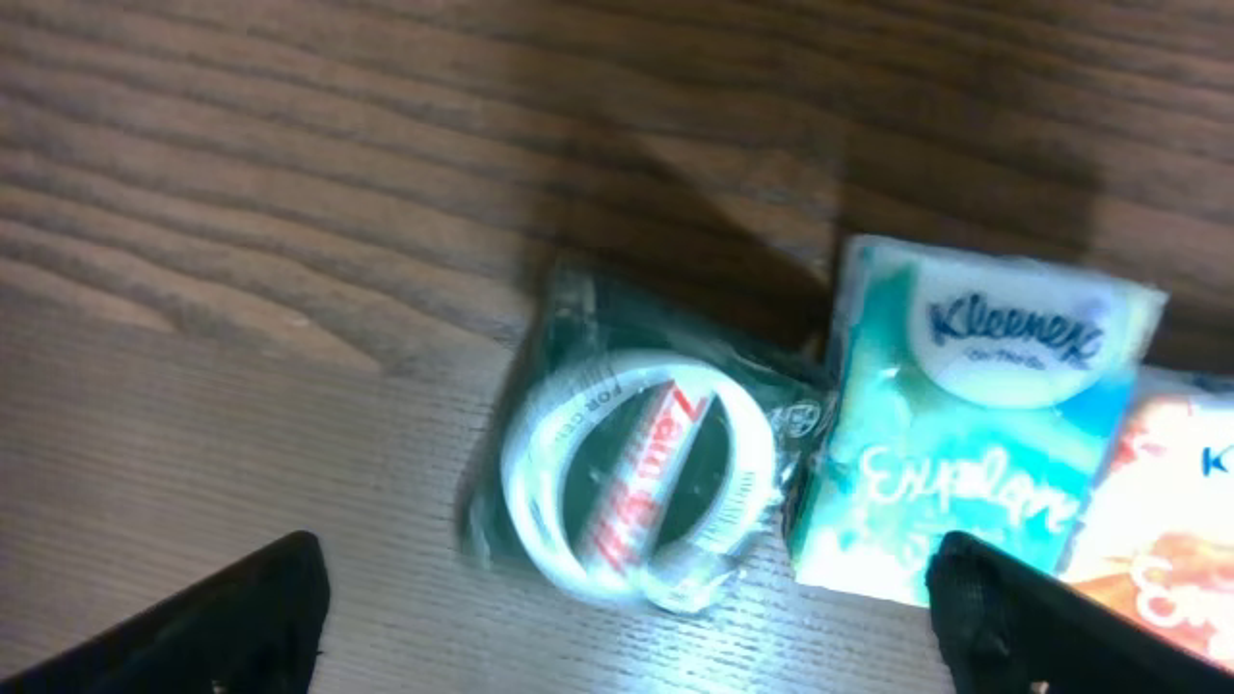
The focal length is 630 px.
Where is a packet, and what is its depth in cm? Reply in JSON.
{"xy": [988, 347], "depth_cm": 11.6}
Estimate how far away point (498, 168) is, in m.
0.147
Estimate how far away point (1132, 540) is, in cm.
12.3
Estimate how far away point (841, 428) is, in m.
0.123
